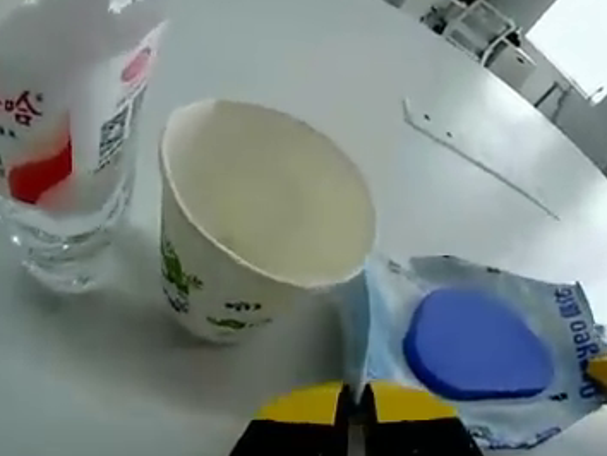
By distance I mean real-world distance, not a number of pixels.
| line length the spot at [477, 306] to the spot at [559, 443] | 5.9 in |
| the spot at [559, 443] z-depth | 7.3 in |
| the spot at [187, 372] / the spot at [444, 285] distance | 5.8 in |
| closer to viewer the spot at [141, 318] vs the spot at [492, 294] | The spot at [141, 318] |
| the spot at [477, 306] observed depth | 7.4 in |
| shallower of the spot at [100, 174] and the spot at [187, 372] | The spot at [100, 174] |
